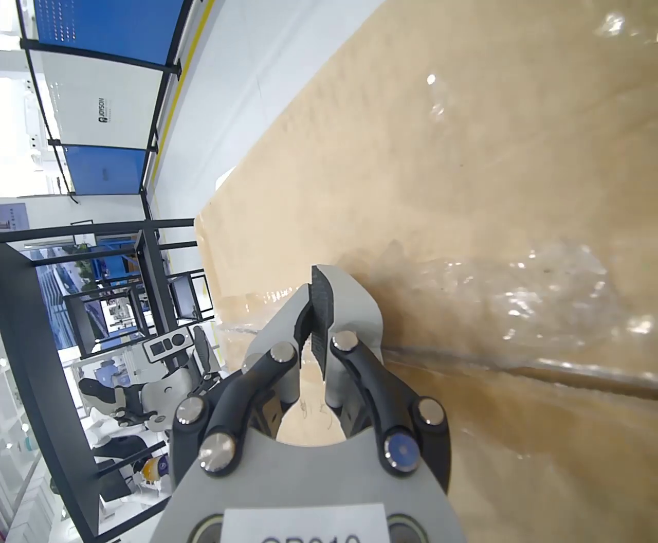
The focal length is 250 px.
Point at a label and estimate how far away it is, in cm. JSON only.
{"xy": [343, 523], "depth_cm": 5.5}
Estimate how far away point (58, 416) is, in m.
0.657
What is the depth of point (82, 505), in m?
0.574
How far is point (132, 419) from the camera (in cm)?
27.4
